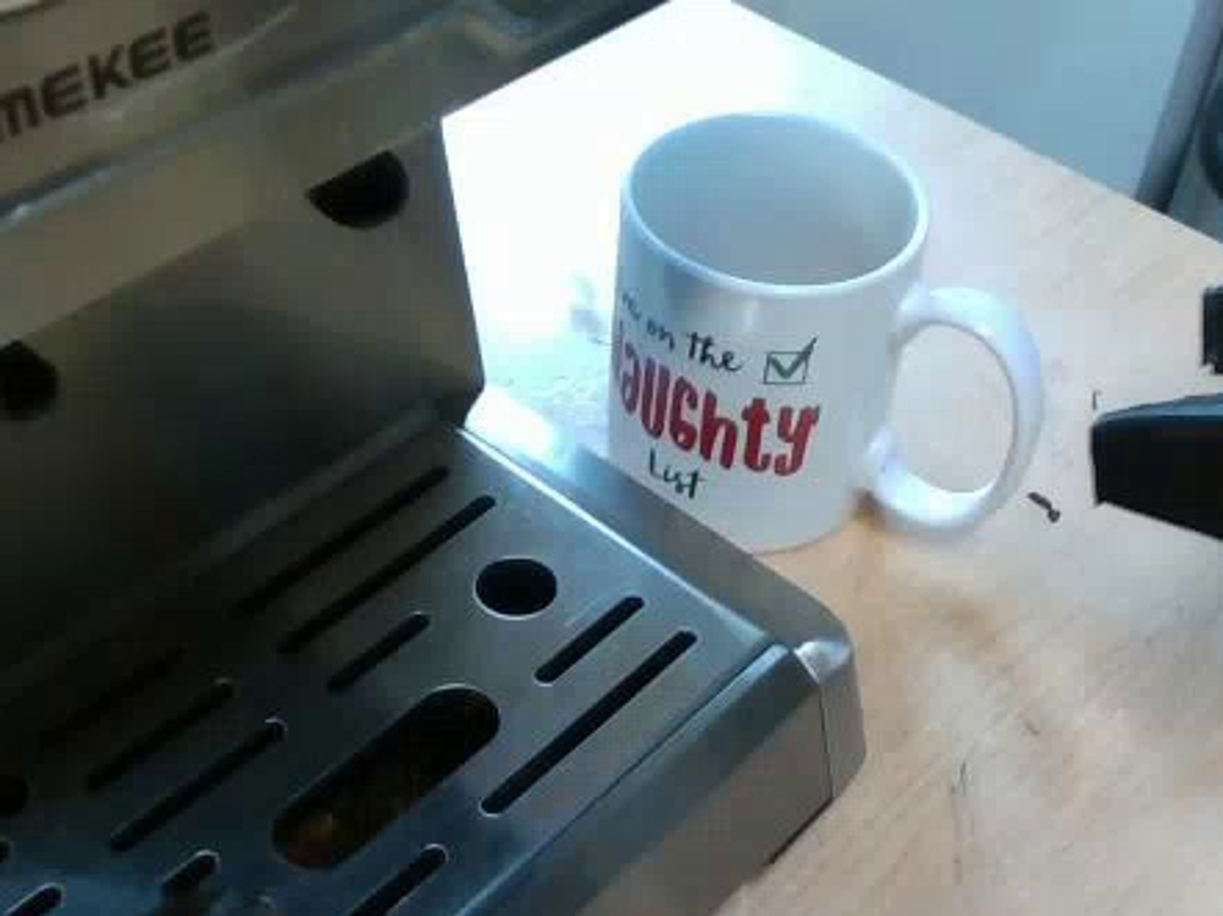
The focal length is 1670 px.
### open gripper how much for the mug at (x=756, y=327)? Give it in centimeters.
Roughly 10.8 centimeters.

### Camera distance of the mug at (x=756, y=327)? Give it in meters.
Roughly 0.412 meters.

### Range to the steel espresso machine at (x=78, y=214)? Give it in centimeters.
Roughly 17.0 centimeters.

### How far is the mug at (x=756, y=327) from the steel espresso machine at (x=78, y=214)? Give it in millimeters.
Roughly 255 millimeters.

